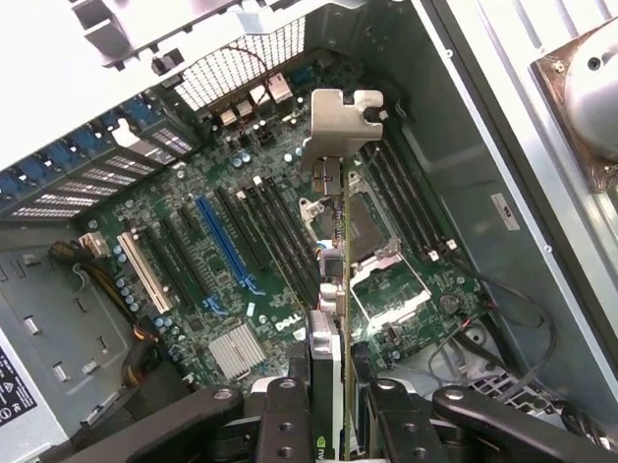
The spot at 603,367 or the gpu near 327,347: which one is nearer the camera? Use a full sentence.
Depth-wise, of the spot at 603,367 and the gpu near 327,347, the nearer is the gpu near 327,347.
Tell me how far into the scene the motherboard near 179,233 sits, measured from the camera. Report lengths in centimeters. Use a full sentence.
Seen from the camera, the motherboard near 179,233 lies at a depth of 38.2 centimeters.
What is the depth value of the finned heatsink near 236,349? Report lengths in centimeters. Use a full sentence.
From the viewpoint of this photo, the finned heatsink near 236,349 is 38.0 centimeters away.
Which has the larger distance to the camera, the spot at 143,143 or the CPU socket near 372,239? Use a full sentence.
Between the spot at 143,143 and the CPU socket near 372,239, the more distant from the lens is the CPU socket near 372,239.
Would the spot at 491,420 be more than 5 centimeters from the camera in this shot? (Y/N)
Y.
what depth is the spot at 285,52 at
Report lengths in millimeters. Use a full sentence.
The distance from the camera to the spot at 285,52 is 327 millimeters.
